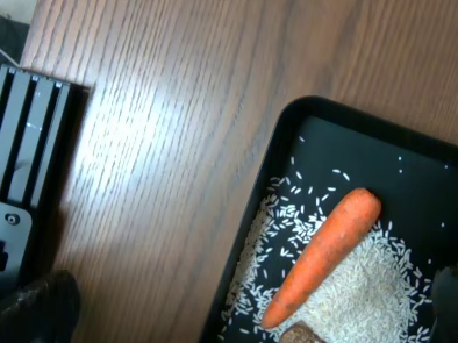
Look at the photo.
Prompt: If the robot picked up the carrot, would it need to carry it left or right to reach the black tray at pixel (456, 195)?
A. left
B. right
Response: B

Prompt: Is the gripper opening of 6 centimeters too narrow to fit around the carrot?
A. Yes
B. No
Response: B

